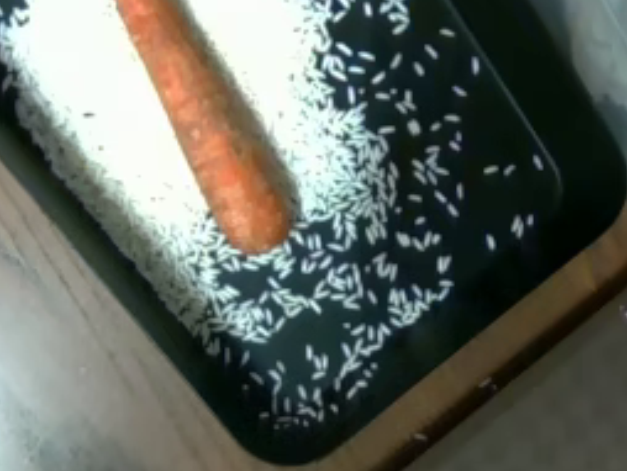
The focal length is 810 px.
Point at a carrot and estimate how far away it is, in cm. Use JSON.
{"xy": [238, 173], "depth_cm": 29.0}
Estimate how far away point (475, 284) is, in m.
0.346
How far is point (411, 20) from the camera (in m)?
0.325
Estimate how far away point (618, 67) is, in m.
0.317
